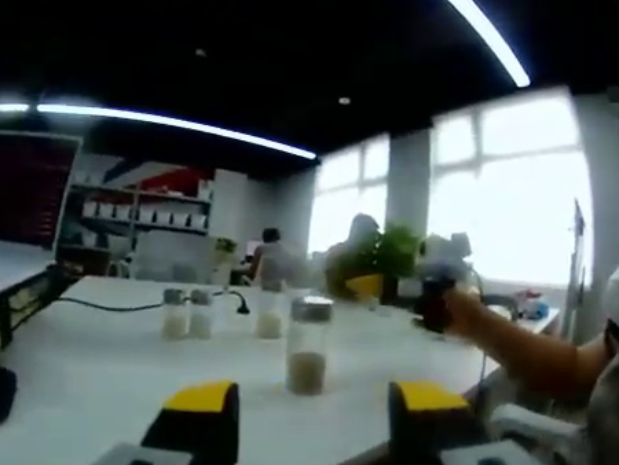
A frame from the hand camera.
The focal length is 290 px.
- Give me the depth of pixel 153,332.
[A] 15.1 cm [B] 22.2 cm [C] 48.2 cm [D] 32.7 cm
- [C]
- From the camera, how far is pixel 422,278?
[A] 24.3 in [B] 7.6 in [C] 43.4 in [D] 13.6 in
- [D]
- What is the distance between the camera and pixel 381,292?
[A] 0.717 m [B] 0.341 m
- [B]
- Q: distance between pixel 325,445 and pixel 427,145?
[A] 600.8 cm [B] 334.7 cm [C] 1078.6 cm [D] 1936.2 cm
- [B]
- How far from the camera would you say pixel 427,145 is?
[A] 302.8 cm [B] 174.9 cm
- [A]
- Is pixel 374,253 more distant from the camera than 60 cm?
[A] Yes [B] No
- [A]
